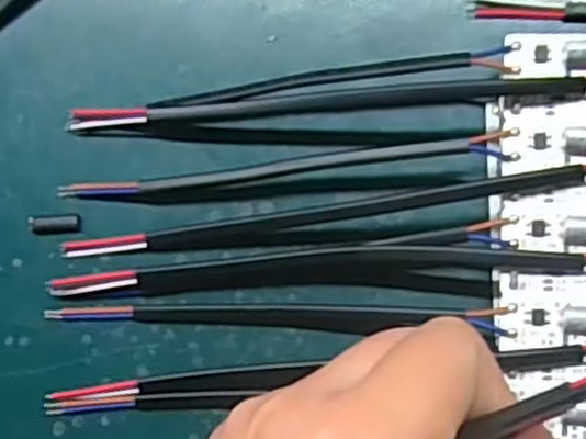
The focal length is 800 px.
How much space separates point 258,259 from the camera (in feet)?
0.846

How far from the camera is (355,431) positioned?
171mm

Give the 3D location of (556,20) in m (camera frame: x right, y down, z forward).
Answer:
(0.083, -0.063, 0.253)

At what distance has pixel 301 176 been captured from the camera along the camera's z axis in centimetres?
25.9

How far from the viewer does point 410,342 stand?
0.629 feet

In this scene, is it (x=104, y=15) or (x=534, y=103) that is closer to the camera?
(x=534, y=103)

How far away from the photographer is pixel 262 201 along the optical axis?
0.260m

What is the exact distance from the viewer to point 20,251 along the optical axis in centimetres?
26.6

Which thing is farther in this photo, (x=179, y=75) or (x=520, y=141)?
(x=179, y=75)

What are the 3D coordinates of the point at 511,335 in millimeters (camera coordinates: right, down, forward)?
(64, 34, 232)

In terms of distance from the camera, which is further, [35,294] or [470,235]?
[35,294]

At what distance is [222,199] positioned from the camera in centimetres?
26.2

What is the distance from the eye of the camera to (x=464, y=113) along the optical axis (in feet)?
0.835

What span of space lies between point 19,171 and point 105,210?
0.108 ft

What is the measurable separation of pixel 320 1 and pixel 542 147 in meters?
0.086

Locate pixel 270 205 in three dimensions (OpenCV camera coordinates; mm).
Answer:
(-7, -4, 260)

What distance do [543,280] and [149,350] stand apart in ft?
0.408

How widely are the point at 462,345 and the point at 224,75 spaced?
12.4cm

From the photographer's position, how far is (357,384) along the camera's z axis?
183mm

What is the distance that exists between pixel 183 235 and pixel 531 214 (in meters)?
0.108

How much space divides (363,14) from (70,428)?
6.45 inches
